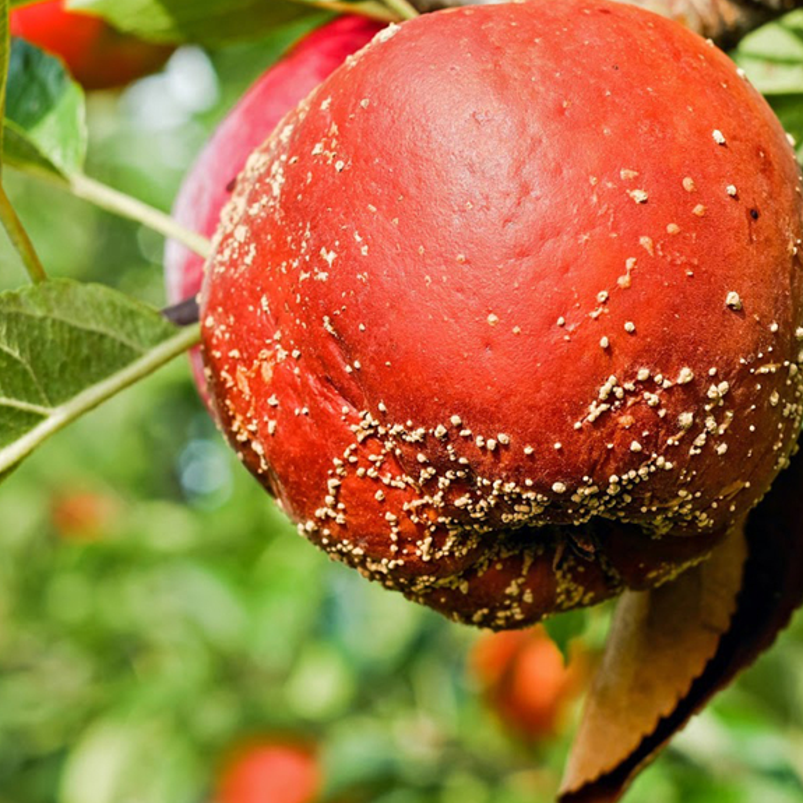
Does the red apple located at (520,305) have a width larger than 0.05 meters? (Y/N)

Y

Depth comparison between the leaf with brown spot located at (693,641) and the red apple located at (520,305): which is farther? Tell me briefly.

I think the leaf with brown spot.

What is the Euclidean distance between the leaf with brown spot located at (693,641) and the red apple located at (520,305)? Tell me briefly.

Best guess: 0.069 meters.

